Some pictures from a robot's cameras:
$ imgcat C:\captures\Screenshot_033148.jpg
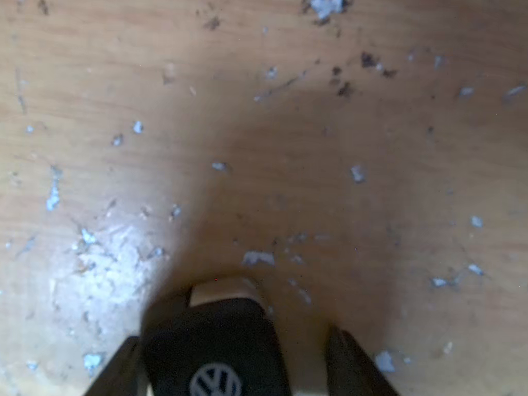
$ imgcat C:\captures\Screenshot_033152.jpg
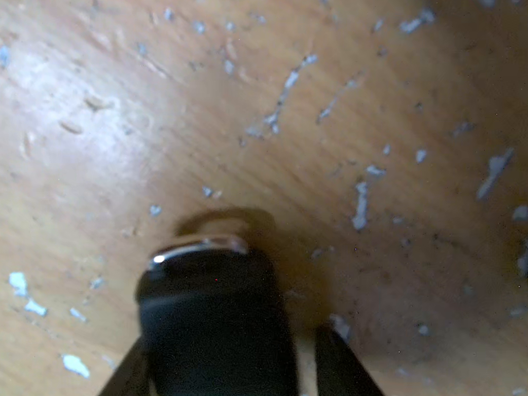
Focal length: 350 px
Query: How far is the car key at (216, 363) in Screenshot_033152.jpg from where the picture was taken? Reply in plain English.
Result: Roughly 8.0 cm from the viewpoint.
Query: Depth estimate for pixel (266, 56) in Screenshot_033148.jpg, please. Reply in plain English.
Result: That's 8.3 cm.
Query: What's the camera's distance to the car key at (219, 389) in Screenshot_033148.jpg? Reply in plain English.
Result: The depth is 8.5 cm.
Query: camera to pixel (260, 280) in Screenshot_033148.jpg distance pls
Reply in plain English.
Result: Its depth is about 9.8 cm.
